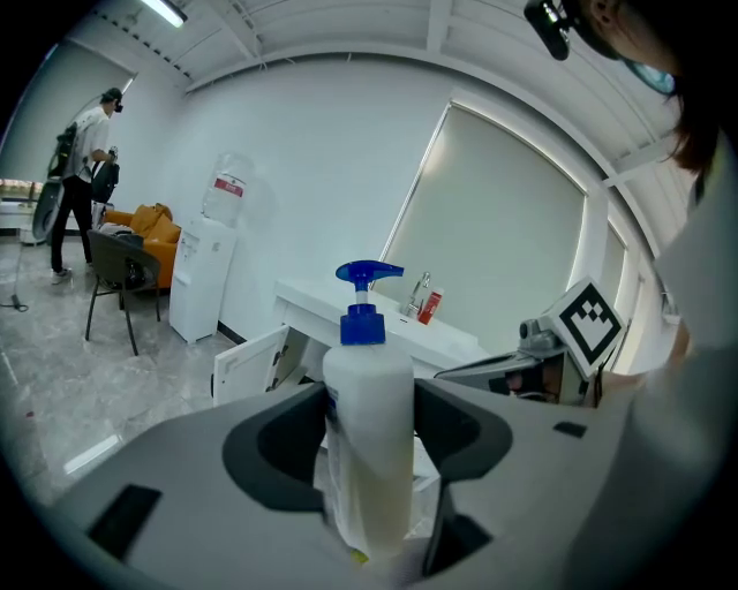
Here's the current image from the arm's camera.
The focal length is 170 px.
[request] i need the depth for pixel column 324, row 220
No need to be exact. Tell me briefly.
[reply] The depth of pixel column 324, row 220 is 1043 mm.
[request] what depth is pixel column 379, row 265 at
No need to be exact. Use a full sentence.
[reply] The range from the camera to pixel column 379, row 265 is 124 mm.
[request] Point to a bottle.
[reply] column 370, row 425
